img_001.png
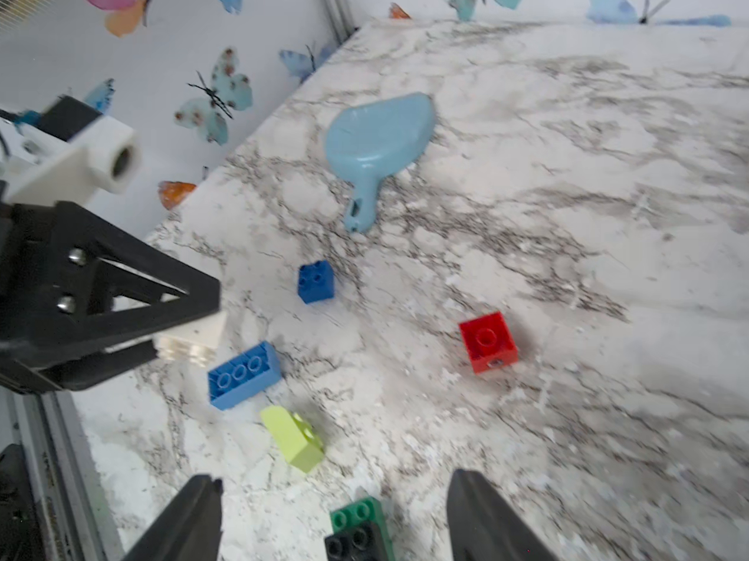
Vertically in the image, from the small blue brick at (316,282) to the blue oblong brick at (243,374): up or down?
down
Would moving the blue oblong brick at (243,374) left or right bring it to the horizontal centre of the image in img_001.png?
right
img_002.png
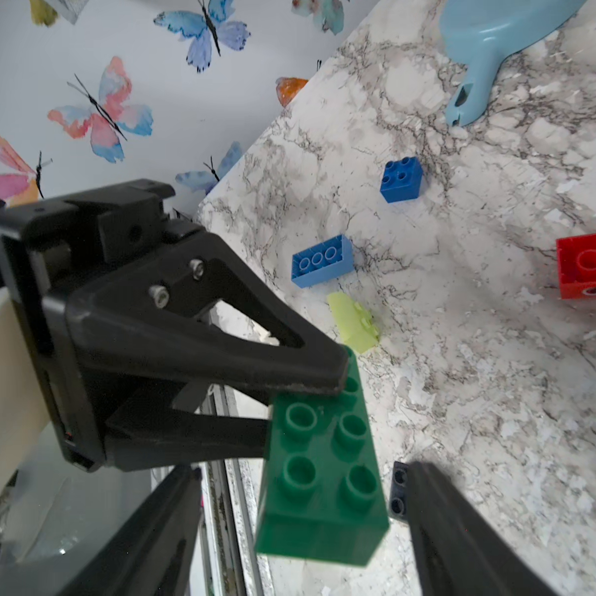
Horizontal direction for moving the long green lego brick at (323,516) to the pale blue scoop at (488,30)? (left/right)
right
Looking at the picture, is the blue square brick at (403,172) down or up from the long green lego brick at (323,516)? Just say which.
up
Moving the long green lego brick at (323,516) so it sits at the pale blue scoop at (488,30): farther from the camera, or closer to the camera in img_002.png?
farther
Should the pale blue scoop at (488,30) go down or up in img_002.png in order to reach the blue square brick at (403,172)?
down
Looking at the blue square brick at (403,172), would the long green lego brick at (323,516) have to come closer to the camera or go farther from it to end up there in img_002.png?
farther
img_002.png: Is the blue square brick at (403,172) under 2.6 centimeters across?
No.
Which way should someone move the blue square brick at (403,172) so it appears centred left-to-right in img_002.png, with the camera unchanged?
left
